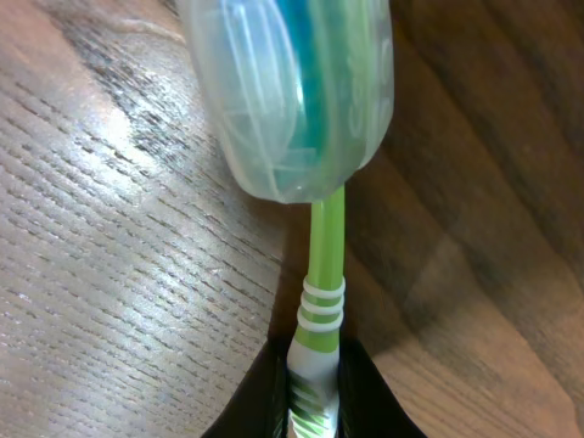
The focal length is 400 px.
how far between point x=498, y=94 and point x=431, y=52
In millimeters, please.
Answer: Around 14 mm, point to point.
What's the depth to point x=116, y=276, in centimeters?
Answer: I'd estimate 8.6 cm.
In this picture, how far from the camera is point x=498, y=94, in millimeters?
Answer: 65 mm or so.
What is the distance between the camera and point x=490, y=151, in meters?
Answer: Its depth is about 0.070 m.
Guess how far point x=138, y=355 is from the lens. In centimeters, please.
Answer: I'd estimate 9.9 cm.
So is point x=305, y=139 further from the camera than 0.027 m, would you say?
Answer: yes
